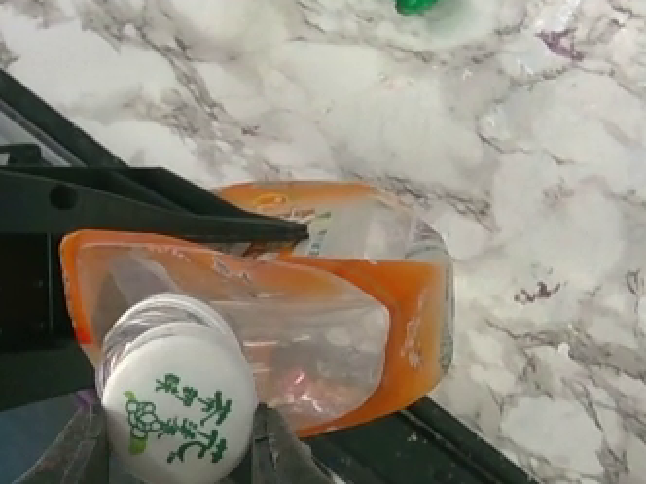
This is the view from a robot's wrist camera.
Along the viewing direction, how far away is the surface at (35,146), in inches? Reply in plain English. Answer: Seen from the camera, the surface at (35,146) lies at a depth of 24.5 in.
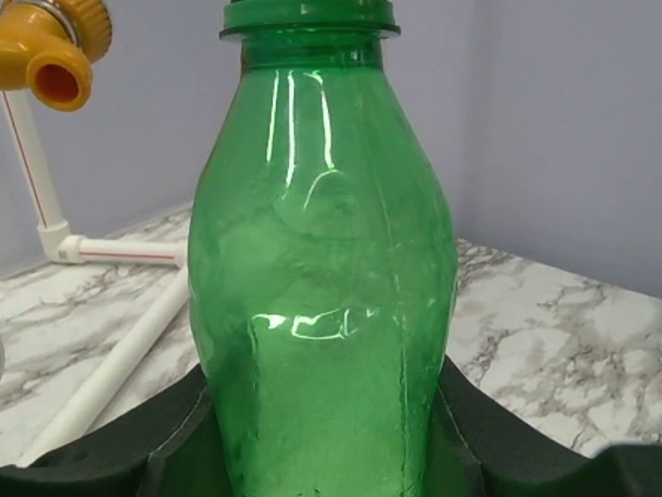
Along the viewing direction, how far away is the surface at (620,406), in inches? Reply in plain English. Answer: Seen from the camera, the surface at (620,406) lies at a depth of 18.0 in.
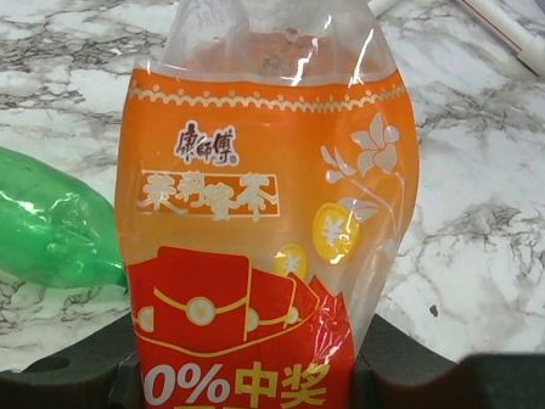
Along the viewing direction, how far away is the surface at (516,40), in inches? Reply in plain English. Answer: Seen from the camera, the surface at (516,40) lies at a depth of 23.5 in.
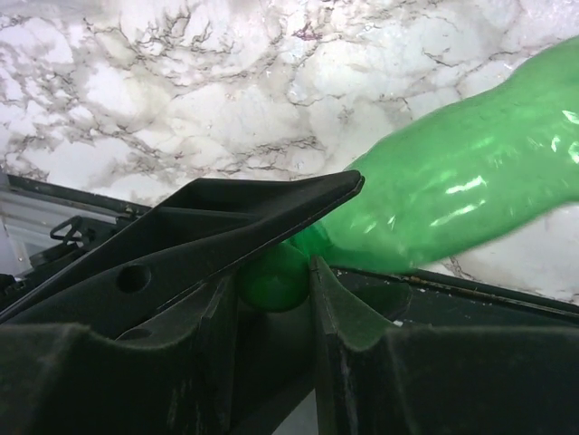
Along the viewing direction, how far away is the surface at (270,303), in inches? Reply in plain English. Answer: Seen from the camera, the surface at (270,303) lies at a depth of 5.4 in.
